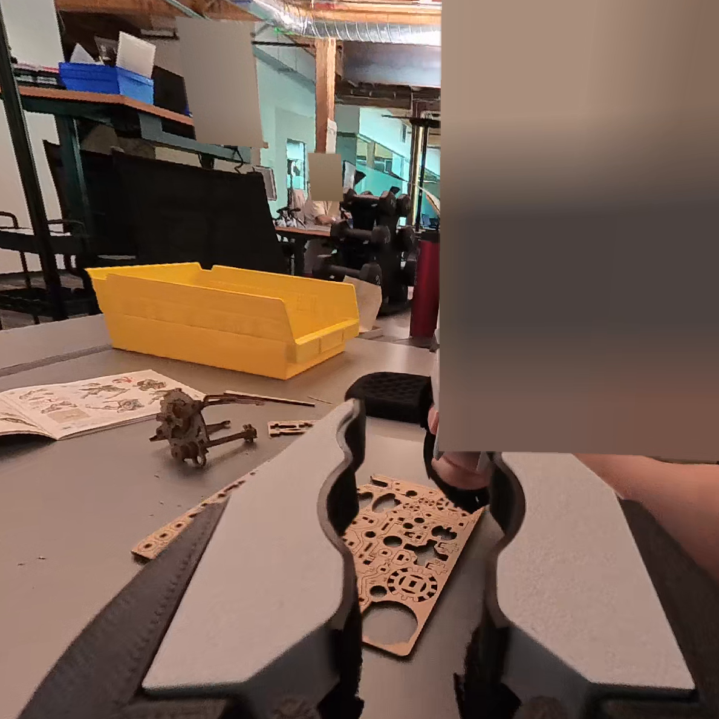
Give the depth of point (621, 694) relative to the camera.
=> 5.1 centimeters
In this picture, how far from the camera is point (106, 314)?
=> 72.1 centimeters
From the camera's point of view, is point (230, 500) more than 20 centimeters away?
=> No
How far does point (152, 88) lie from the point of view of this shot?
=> 257.5 centimeters
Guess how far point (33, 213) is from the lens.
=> 205.0 centimeters
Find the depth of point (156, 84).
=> 274.9 centimeters
